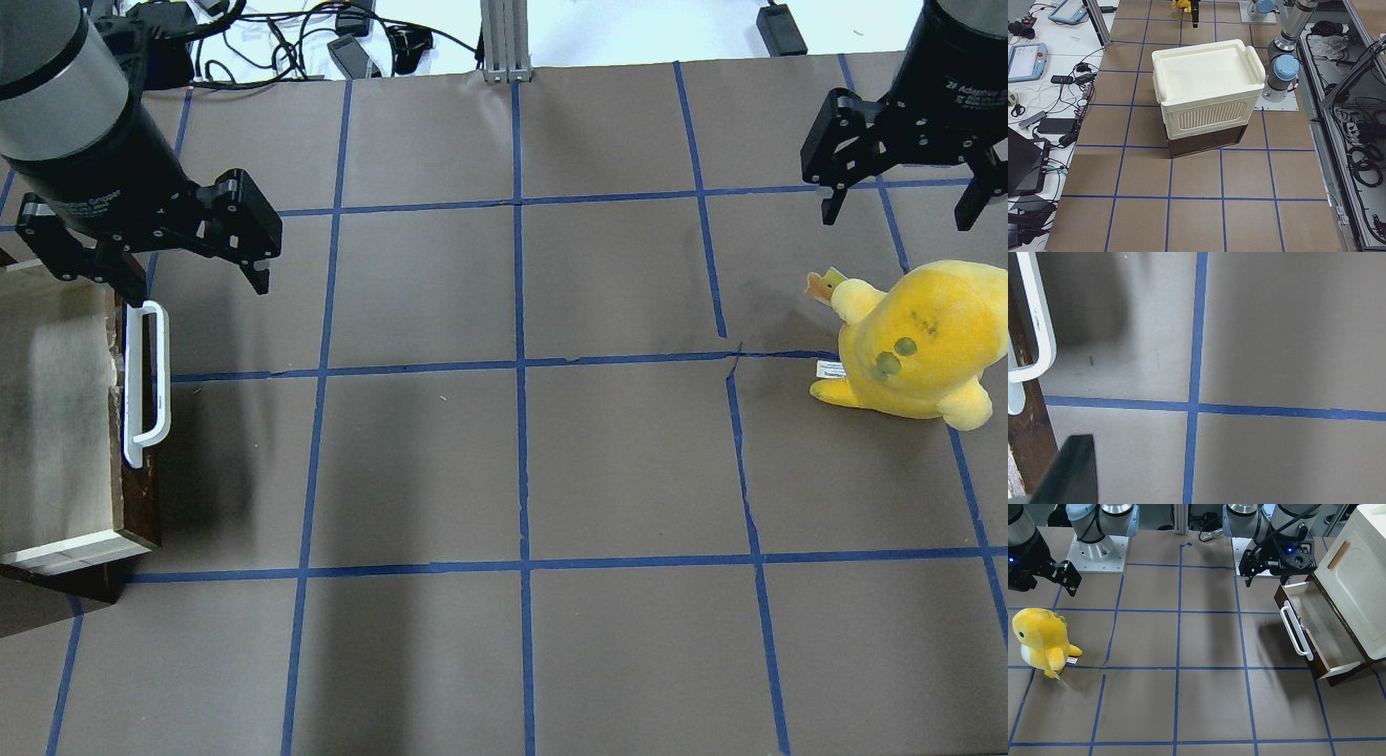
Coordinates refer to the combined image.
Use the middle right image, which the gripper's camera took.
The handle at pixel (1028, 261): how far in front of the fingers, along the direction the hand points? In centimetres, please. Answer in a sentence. The forward offset of the handle at pixel (1028, 261) from the gripper's fingertips along the tool axis is 15.6 centimetres.
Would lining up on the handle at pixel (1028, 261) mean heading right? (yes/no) no
